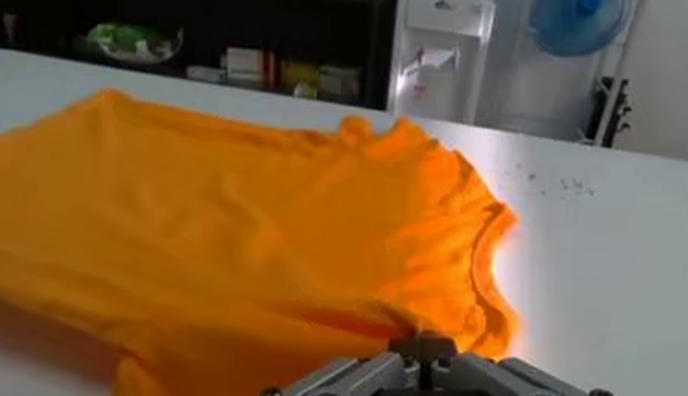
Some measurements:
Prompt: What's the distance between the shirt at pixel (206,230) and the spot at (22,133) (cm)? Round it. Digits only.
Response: 29

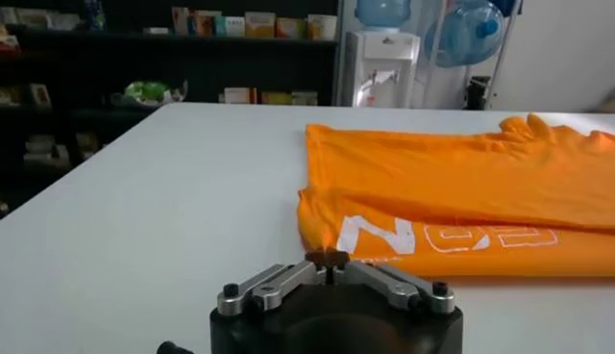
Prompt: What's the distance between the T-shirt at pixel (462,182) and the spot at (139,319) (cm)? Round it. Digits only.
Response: 35

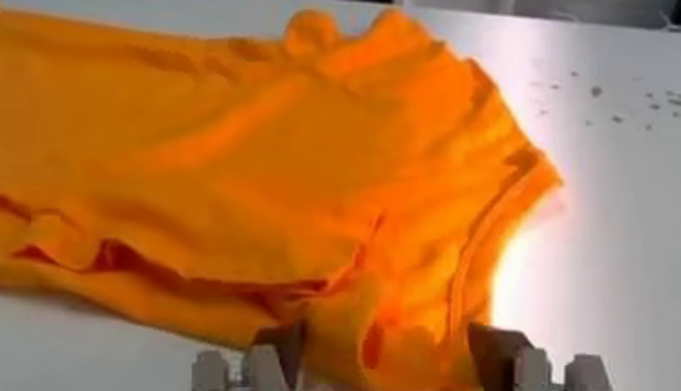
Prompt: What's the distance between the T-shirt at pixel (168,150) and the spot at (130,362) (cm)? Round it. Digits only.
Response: 15

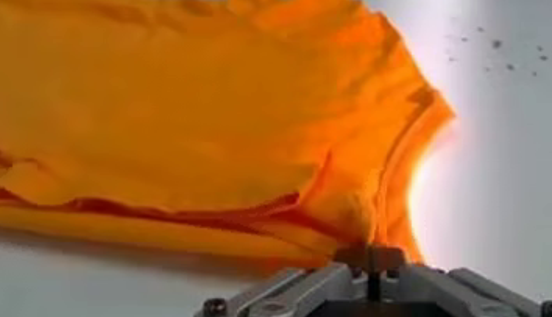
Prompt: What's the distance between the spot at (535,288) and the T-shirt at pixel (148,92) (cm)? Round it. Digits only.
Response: 26

